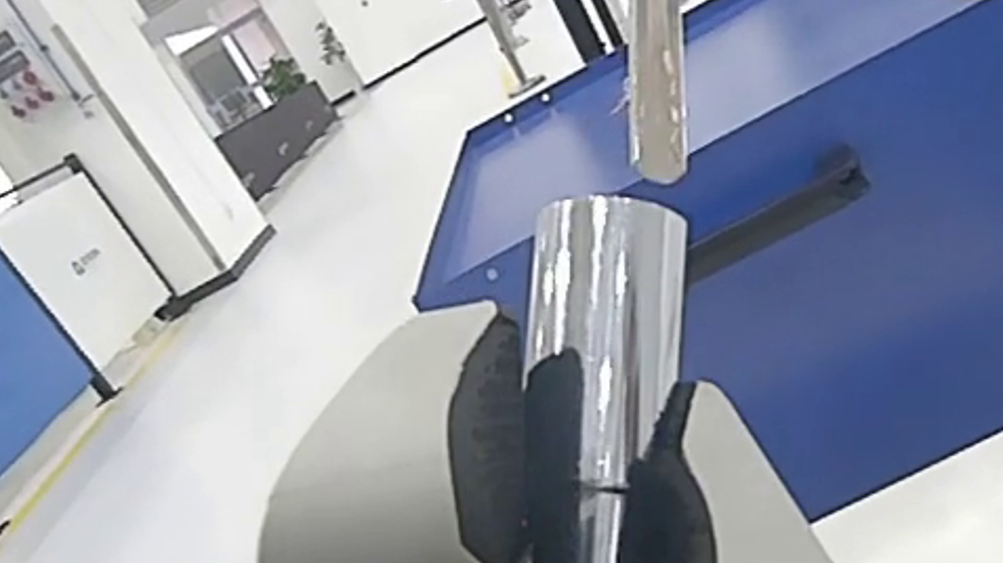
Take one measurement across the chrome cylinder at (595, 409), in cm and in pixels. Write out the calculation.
Real size ≈ 1.6 cm
Endpoints: (530, 407), (661, 413)
Size in the image = √((661 - 530)² + (413 - 407)²) = 131 px
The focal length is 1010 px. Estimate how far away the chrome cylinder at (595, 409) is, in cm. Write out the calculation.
Distance from the camera = focal length × real size / size in the image = 1010 × 1.6 / 131 = 12.3 cm
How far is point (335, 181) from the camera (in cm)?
675.0
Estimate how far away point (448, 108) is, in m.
6.583
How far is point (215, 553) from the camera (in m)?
2.695
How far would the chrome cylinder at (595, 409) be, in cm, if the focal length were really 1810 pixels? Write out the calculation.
Distance from the camera = focal length × real size / size in the image = 1810 × 1.6 / 131 = 22.1 cm
